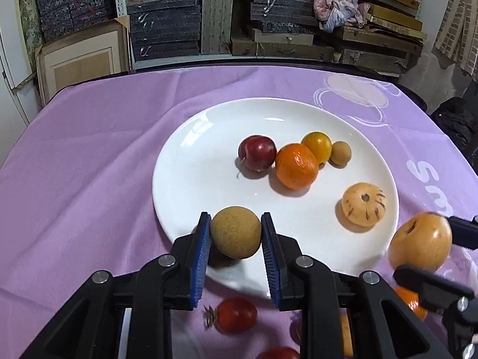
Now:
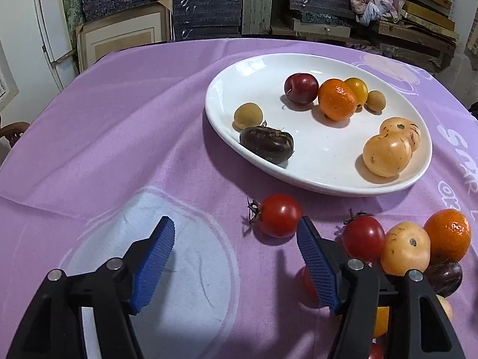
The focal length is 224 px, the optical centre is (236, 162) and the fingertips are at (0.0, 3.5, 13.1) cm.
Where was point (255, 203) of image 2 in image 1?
[210, 310]
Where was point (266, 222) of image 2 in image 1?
[223, 324]
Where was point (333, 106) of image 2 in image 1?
[291, 179]
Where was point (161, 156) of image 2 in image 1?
[118, 247]
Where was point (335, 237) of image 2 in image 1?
[292, 323]
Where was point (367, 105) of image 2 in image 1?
[331, 159]
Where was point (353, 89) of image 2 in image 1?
[315, 150]
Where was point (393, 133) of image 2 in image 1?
[357, 211]
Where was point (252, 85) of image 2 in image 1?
[201, 153]
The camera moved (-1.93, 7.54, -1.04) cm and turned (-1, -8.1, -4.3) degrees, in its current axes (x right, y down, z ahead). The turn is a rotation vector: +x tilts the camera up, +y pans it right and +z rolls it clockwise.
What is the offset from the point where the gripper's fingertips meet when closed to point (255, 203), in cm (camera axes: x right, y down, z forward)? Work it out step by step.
Same point in image 1: (210, 310)
Lens distortion: too large to triangulate
Depth by eye ≈ 15.0 cm
Right of the camera = (x - centre x) * depth / focal length = (255 - 236) * 15.0 / 224 = 1.3 cm
Down from the camera = (y - centre y) * depth / focal length = (203 - 162) * 15.0 / 224 = 2.7 cm
From the fingertips = (right, down, depth) - fingertips = (1.3, 2.7, 15.0) - (0.0, 3.5, 13.1) = (1.3, -0.8, 1.9) cm
Between the fingers? no
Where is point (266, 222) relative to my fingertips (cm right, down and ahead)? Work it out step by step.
Same point in image 1: (223, 324)
Lens distortion: too large to triangulate
Depth by eye ≈ 14.1 cm
Right of the camera = (x - centre x) * depth / focal length = (266 - 236) * 14.1 / 224 = 1.9 cm
Down from the camera = (y - centre y) * depth / focal length = (222 - 162) * 14.1 / 224 = 3.8 cm
From the fingertips = (right, down, depth) - fingertips = (1.9, 3.8, 14.1) - (0.0, 3.5, 13.1) = (1.9, 0.3, 1.0) cm
Between the fingers? maybe
